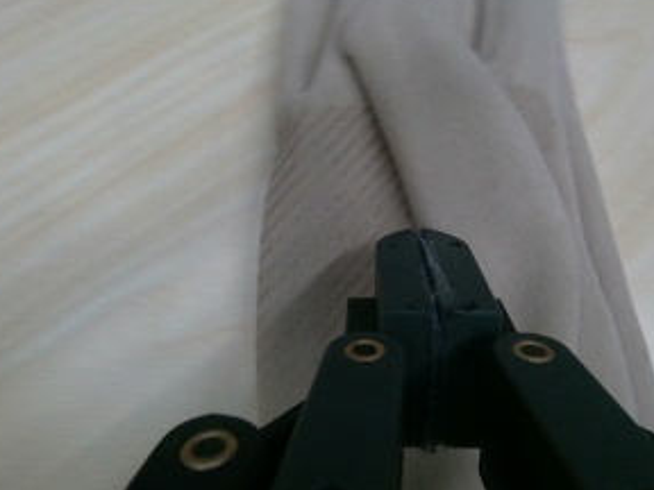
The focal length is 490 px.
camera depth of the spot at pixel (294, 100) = 14.3 centimetres.
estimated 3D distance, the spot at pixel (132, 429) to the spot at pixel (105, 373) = 1.5 centimetres.
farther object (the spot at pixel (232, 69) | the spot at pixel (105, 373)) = The spot at pixel (232, 69).
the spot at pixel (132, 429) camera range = 12.0 centimetres.
